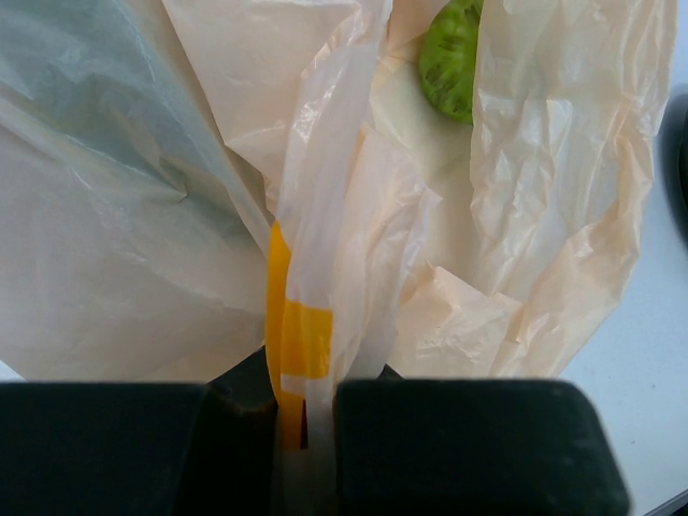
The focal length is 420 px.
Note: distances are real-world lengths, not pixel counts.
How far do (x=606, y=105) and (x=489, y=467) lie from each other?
0.241 meters

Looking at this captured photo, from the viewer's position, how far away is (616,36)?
0.199 m

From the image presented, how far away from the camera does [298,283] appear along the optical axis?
82 millimetres

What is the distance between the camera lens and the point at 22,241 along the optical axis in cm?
17.2

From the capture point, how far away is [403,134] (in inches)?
10.70

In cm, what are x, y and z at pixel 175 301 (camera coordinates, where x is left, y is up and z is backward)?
(7.5, -1.7, -19.2)

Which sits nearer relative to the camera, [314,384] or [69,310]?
[314,384]

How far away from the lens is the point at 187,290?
0.634 feet

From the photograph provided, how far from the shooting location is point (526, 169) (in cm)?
23.6

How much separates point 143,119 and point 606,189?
0.779 feet

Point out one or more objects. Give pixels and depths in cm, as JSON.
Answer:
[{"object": "plastic bag", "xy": [130, 215], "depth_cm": 19.0}]

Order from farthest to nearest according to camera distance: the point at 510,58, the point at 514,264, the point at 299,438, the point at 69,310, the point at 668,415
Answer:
the point at 668,415
the point at 514,264
the point at 510,58
the point at 69,310
the point at 299,438

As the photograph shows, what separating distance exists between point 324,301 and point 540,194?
0.202m

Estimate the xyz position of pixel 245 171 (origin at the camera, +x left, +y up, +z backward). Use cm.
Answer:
(4.4, 4.4, -19.7)

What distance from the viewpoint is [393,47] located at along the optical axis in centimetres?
26.9

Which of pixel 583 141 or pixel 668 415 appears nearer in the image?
pixel 583 141

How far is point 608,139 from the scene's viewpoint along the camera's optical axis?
0.713 ft

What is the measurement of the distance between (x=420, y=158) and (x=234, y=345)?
0.543 feet
